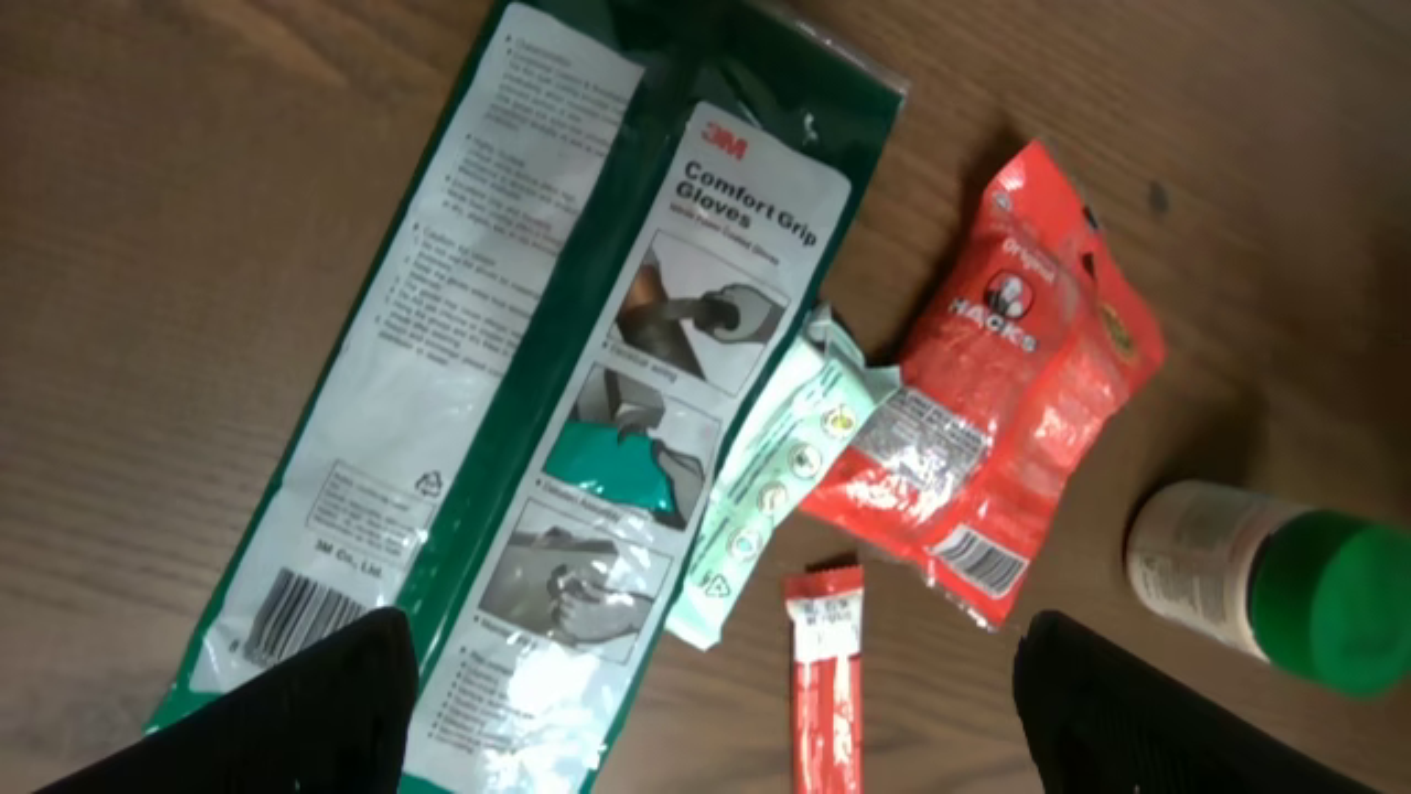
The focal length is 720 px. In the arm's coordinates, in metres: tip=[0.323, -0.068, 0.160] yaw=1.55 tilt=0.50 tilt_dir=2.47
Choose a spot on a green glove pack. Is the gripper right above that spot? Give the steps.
Green glove pack: at (629, 208)
Where the gripper would land: (570, 476)
Gap right in the image: about 0.019 m
Gap up in the image: about 0.085 m
Image right, in the arm's axes = (cos(yaw), sin(yaw)) = (cos(1.55), sin(1.55)) = (0.021, 1.000)
Image up, in the arm's axes = (-sin(yaw), cos(yaw)) = (-1.000, 0.021)
Move = gap right * image right + gap up * image up = 0.019 * (0.021, 1.000) + 0.085 * (-1.000, 0.021) = (-0.085, 0.021) m
Target = tip + move = (0.323, -0.068) + (-0.085, 0.021) = (0.238, -0.047) m
Distance to move = sqrt((-0.085)^2 + 0.021^2) = 0.088 m
Lined up (within 0.02 m)? 0.088 >= 0.02, so no
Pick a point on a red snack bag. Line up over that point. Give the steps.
Red snack bag: at (1037, 349)
Where the gripper would land: (570, 476)
Gap right in the image: about 0.168 m
Gap up in the image: about 0.041 m
Image right, in the arm's axes = (cos(yaw), sin(yaw)) = (cos(1.55), sin(1.55)) = (0.021, 1.000)
Image up, in the arm's axes = (-sin(yaw), cos(yaw)) = (-1.000, 0.021)
Move = gap right * image right + gap up * image up = 0.168 * (0.021, 1.000) + 0.041 * (-1.000, 0.021) = (-0.037, 0.169) m
Target = tip + move = (0.323, -0.068) + (-0.037, 0.169) = (0.286, 0.101) m
Distance to move = sqrt((-0.037)^2 + 0.169^2) = 0.173 m
Lined up before moving (within 0.02 m)? 0.173 >= 0.02, so no
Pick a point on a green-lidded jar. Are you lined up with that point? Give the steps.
Green-lidded jar: at (1282, 574)
Where the gripper would land: (570, 476)
Gap right in the image: about 0.259 m
Gap up in the image: about -0.043 m
Image right, in the arm's axes = (cos(yaw), sin(yaw)) = (cos(1.55), sin(1.55)) = (0.021, 1.000)
Image up, in the arm's axes = (-sin(yaw), cos(yaw)) = (-1.000, 0.021)
Move = gap right * image right + gap up * image up = 0.259 * (0.021, 1.000) + (-0.043) * (-1.000, 0.021) = (0.048, 0.258) m
Target = tip + move = (0.323, -0.068) + (0.048, 0.258) = (0.371, 0.190) m
Distance to move = sqrt(0.048^2 + 0.258^2) = 0.262 m
Lined up (within 0.02 m)? 0.262 >= 0.02, so no
